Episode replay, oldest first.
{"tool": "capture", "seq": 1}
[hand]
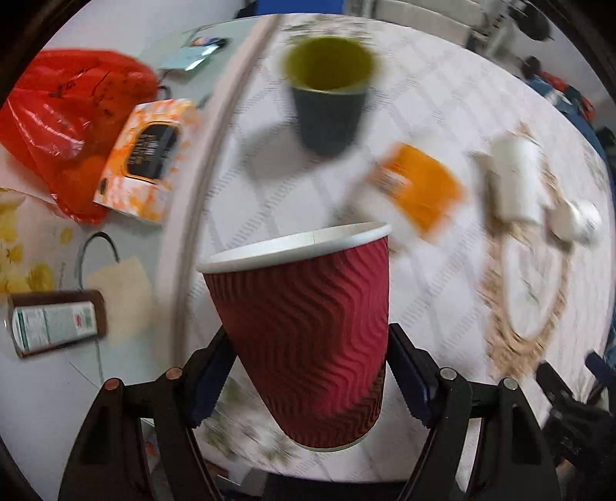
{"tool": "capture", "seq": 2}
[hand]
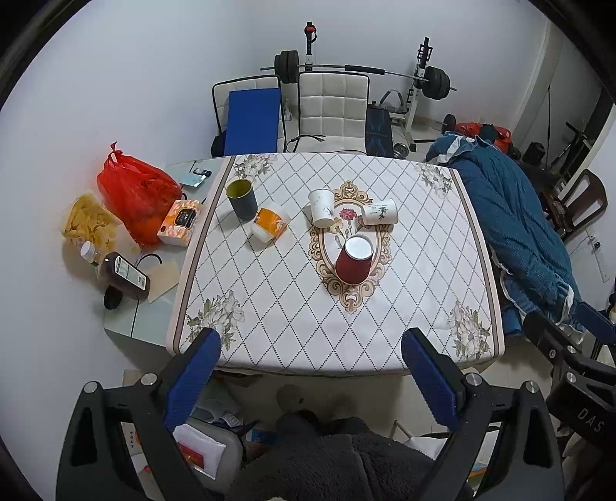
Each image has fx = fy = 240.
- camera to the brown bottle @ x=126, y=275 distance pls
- 0.46 meters
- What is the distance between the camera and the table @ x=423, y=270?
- 0.58 meters
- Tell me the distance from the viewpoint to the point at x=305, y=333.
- 0.52 meters
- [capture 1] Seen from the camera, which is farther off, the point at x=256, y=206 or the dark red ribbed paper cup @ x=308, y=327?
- the point at x=256, y=206
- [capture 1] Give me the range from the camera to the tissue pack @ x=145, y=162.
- 0.19 meters
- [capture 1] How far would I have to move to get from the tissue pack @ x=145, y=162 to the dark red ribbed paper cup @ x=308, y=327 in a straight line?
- 0.24 meters
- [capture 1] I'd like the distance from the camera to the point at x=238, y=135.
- 0.24 meters
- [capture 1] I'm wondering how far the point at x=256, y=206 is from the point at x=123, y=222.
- 0.20 meters
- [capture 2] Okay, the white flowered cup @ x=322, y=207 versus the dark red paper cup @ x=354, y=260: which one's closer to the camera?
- the dark red paper cup
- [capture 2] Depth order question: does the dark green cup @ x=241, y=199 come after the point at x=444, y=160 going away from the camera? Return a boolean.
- false
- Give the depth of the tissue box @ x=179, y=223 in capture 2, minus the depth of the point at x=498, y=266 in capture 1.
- 0.39 meters
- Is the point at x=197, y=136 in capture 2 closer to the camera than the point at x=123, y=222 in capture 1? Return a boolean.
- false
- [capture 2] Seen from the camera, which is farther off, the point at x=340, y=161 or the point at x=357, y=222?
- the point at x=340, y=161
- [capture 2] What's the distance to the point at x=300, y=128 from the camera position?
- 1.33 meters
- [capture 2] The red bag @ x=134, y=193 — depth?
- 0.54 meters
